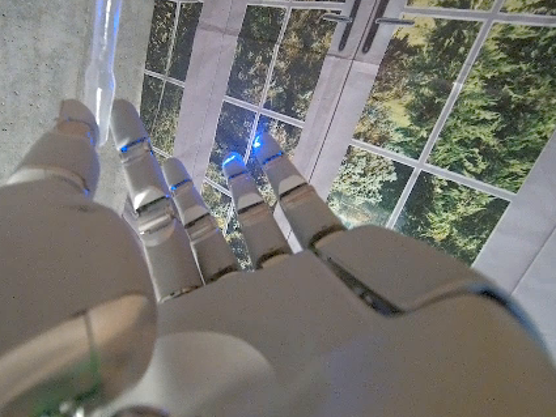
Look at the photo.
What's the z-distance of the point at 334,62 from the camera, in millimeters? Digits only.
561
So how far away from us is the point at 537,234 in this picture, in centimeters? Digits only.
44.7
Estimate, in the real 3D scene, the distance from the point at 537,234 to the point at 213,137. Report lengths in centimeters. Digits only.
59.0
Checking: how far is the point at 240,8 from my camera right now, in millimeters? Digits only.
659
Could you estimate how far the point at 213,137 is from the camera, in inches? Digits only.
28.4
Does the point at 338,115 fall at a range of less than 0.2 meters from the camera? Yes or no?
No
